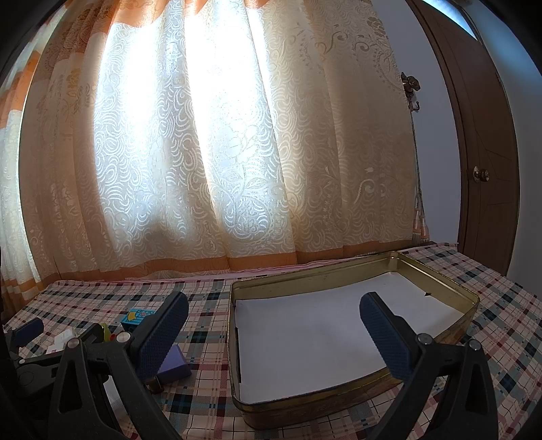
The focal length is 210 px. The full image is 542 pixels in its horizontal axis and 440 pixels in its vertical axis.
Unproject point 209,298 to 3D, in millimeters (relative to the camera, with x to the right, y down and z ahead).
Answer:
(-112, 113, 340)

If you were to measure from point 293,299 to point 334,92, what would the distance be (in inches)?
15.22

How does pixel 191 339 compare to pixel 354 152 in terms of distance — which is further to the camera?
pixel 354 152

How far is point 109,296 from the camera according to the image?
332 mm

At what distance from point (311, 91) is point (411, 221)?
1.245ft

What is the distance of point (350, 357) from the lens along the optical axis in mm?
183

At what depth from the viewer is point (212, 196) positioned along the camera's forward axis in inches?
15.37

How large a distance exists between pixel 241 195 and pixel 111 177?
291 millimetres

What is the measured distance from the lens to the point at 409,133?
14.35 inches

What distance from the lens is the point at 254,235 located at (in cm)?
41.0

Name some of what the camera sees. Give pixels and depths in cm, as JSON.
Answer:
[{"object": "open tin", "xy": [356, 274], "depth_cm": 32.4}]

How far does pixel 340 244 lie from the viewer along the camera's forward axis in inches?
17.25

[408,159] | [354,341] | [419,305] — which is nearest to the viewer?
[354,341]

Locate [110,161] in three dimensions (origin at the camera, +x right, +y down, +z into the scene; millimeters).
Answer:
(-347, -154, 323)

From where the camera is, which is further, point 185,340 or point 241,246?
point 241,246

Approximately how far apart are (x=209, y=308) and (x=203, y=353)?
98 millimetres

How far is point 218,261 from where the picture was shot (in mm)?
426

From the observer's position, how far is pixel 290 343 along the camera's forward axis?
0.218m
